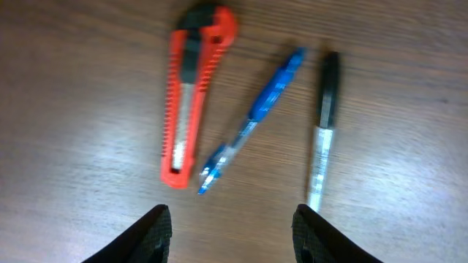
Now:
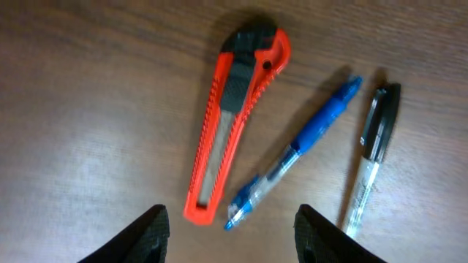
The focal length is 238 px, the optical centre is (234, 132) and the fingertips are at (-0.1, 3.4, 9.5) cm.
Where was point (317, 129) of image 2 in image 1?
[269, 100]
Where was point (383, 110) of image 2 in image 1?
[326, 79]
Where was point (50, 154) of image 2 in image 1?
[51, 125]
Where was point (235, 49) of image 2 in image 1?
[186, 26]
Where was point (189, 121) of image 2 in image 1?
[157, 93]
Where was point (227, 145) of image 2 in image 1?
[191, 115]
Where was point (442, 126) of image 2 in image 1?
[391, 93]
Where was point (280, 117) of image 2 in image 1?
[236, 88]
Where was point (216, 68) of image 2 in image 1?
[172, 44]
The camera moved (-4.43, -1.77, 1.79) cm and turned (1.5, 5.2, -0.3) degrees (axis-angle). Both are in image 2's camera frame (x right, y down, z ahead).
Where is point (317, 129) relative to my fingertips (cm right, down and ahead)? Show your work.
Same point in image 1: (269, 100)
Lens distortion: small
With the camera's turn undone = (269, 100) rotated by (-1.5, -5.2, 0.3) degrees = (247, 107)
Parallax in x = 247 − 317 = -70 px
Pixels from centre = 247 − 234 = 13 px
Depth = (focal length × move right − pixels from centre × move ahead) ÷ parallax = (238 × (-4.43) − 13 × 1.79) ÷ (-70) = (-1054.34 − 23.27) ÷ (-70) = -1077.61 ÷ (-70) = 15.4 cm
Right of the camera = (x − centre x) × depth ÷ focal length = (317 − 234) × 15.4 ÷ 238 = 5.4 cm
Down from the camera = (y − centre y) × depth ÷ focal length = (129 − 132) × 15.4 ÷ 238 = -0.2 cm
Offset = (right, down, depth) − fingertips = (5.4, -0.2, 15.4) − (-0.1, 3.4, 9.5) = (5.5, -3.6, 5.9) cm
Between the fingers? no
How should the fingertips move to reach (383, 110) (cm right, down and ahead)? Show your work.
Same point in image 1: (326, 79)
Lens distortion: small
With the camera's turn undone = (326, 79) rotated by (-1.5, -5.2, 0.3) degrees = (302, 87)
Parallax in x = 302 − 383 = -81 px
Pixels from centre = 302 − 234 = 68 px
Depth = (focal length × move right − pixels from centre × move ahead) ÷ parallax = (238 × (-4.43) − 68 × 1.79) ÷ (-81) = (-1054.34 − 121.72) ÷ (-81) = -1176.06 ÷ (-81) = 14.5 cm
Right of the camera = (x − centre x) × depth ÷ focal length = (383 − 234) × 14.5 ÷ 238 = 9.1 cm
Down from the camera = (y − centre y) × depth ÷ focal length = (110 − 132) × 14.5 ÷ 238 = -1.3 cm
Offset = (right, down, depth) − fingertips = (9.1, -1.3, 14.5) − (-0.1, 3.4, 9.5) = (9.2, -4.7, 5.0) cm
Between the fingers? no
